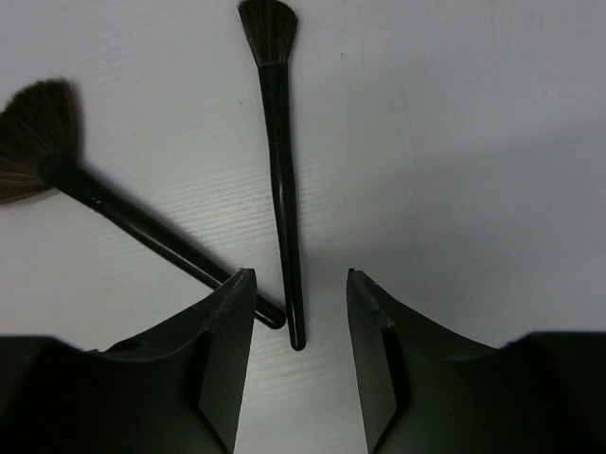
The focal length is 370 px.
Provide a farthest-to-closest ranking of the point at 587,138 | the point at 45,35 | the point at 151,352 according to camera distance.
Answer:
1. the point at 45,35
2. the point at 587,138
3. the point at 151,352

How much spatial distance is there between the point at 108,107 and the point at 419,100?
0.165 metres

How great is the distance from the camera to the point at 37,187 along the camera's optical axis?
0.648 ft

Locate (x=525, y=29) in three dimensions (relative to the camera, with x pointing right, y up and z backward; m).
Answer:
(0.110, 0.096, -0.180)

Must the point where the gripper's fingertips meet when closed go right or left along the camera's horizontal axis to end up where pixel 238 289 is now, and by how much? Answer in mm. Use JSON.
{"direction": "left", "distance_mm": 20}

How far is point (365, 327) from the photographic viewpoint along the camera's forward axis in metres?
0.104

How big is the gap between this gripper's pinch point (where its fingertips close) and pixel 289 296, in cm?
4.4

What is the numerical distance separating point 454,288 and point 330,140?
0.322 feet

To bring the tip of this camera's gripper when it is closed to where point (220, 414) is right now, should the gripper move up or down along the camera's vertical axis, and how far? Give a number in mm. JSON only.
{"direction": "down", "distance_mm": 28}

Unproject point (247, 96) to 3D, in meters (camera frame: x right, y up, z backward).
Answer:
(-0.027, 0.067, -0.195)

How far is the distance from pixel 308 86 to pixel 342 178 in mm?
50

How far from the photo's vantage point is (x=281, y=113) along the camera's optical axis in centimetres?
18.6

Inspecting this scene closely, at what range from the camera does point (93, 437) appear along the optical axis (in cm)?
4.6

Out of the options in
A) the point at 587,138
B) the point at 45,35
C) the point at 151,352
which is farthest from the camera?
the point at 45,35

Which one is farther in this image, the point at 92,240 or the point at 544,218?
the point at 92,240

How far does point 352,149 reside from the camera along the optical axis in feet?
0.622

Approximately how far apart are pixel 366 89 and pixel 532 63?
8.1 centimetres

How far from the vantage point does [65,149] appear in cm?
19.8

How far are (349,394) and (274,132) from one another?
5.59 inches

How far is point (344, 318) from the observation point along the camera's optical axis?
0.640ft

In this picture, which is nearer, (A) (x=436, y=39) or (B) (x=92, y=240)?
(A) (x=436, y=39)

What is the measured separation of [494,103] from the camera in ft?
0.597

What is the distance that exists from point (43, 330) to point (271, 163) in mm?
163

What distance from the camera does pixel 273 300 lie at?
0.198m

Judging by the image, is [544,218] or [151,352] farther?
[544,218]

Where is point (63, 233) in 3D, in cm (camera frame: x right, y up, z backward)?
(-13.3, -0.4, -20.8)

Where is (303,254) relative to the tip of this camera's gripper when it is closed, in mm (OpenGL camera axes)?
(2, 5, -46)
